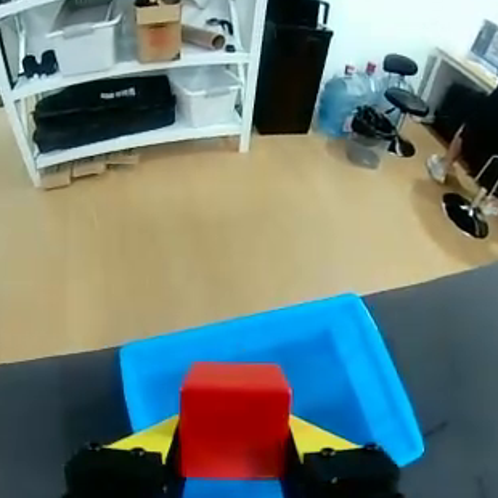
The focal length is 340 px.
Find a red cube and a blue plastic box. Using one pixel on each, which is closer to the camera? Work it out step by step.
Red cube: pixel (233, 424), depth ≈ 9.9 cm
Blue plastic box: pixel (330, 349), depth ≈ 35.4 cm
Compare the depths: 9.9 < 35.4
Closer: red cube
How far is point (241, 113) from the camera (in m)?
1.522
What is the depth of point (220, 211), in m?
1.466
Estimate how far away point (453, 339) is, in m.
0.377
